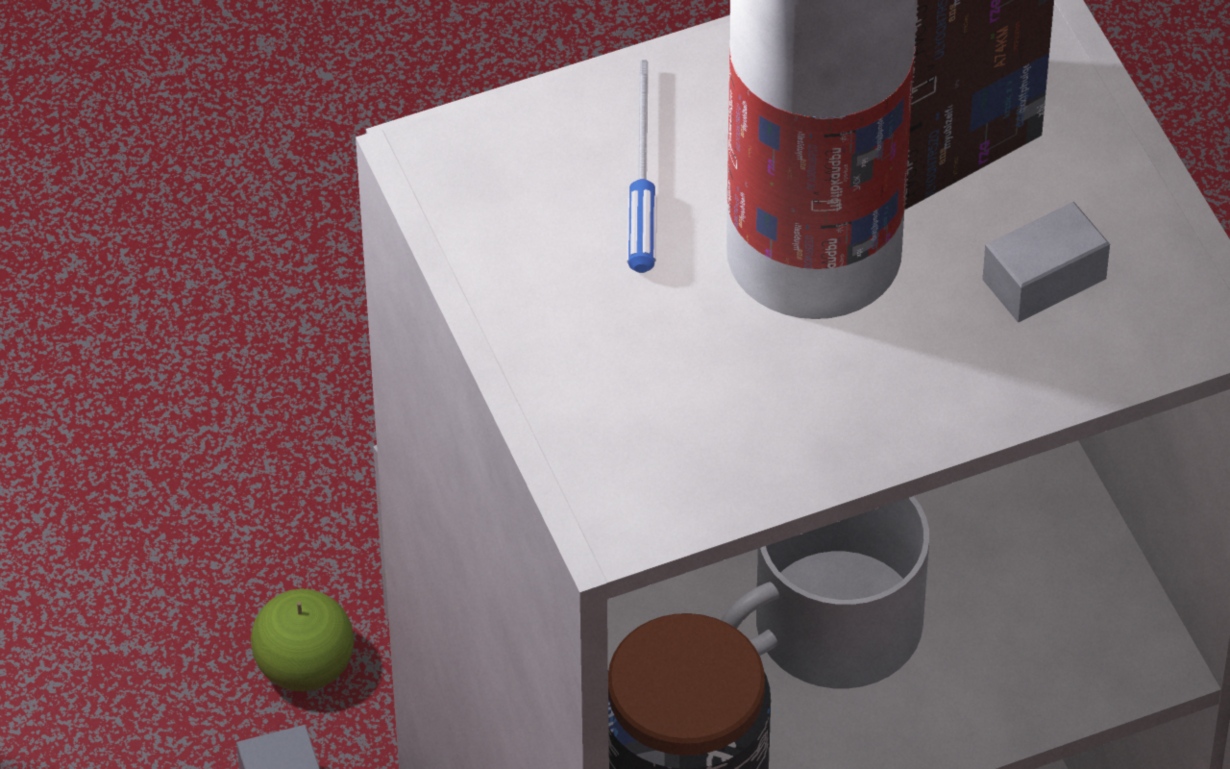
**Looking at this photo, what's the depth of the jar located at (688, 697)? A rough figure will do. Tell me briefly.**
About 2.7 metres.

**Which has the lower depth value, the block located at (1045, 261) or the spot at pixel (343, 658)? Answer in a sentence.**
It looks like the block located at (1045, 261) is nearer.

**distance camera the mug located at (843, 597)
A rough figure will do. Tell me briefly.**
About 2.9 metres from the camera.

**How far is the screwdriver located at (642, 196) from me, looking through this camera? A rough figure will do. Answer in a sentence.**
It's roughly 2.7 metres from the lens.

